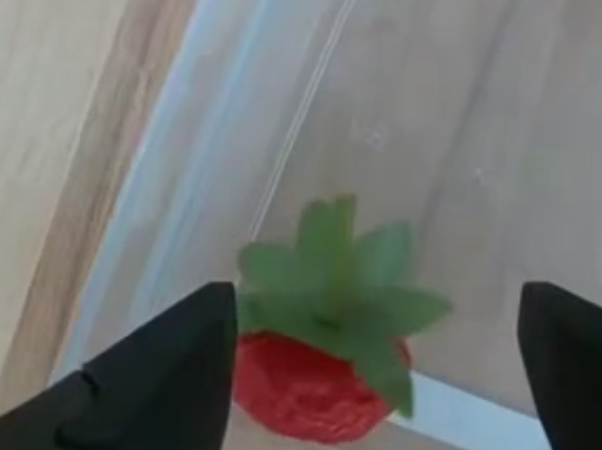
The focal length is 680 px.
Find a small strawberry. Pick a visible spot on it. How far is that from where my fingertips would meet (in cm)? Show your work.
Where the fingertips would meet: at (384, 318), depth ≈ 11.0 cm
Small strawberry: at (331, 308), depth ≈ 13.6 cm
Forward = object depth - fingertip depth = 13.6 - 11.0 = 2.6 cm
Right of the fingertips ≈ -0.8 cm
Down from the fingertips ≈ 0.3 cm
Total distance = sqrt(forward^2 + right^2 + down^2) = sqrt(2.6^2 + (-0.8)^2 + 0.3^2) = 2.7 cm
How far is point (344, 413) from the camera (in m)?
0.125
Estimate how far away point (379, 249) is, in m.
0.142
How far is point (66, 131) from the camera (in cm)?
13.3
